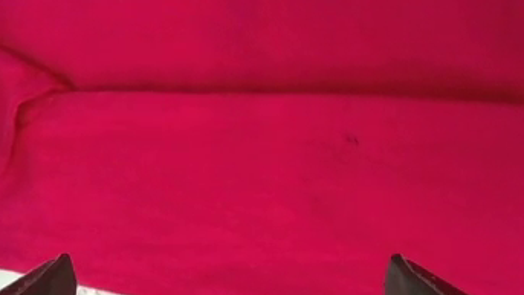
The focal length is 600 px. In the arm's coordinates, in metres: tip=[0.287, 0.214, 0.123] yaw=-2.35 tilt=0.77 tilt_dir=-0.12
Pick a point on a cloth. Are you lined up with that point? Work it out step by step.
Cloth: at (232, 63)
Spot straight below the gripper: (365, 178)
Gap right in the image ≈ -0.059 m
Gap up in the image ≈ 0.043 m
Image right, in the arm's axes = (cos(yaw), sin(yaw)) = (cos(-2.35), sin(-2.35)) = (-0.703, -0.711)
Image up, in the arm's axes = (-sin(yaw), cos(yaw)) = (0.711, -0.703)
Move = gap right × image right + gap up × image up = -0.059 × (-0.703, -0.711) + 0.043 × (0.711, -0.703) = (0.072, 0.012) m
New position = tip + move = (0.287, 0.214) + (0.072, 0.012) = (0.359, 0.226) m
Distance to move = √(0.072² + 0.012²) = 0.073 m
Lined up (within 0.02 m)? 0.073 ≥ 0.02, so no
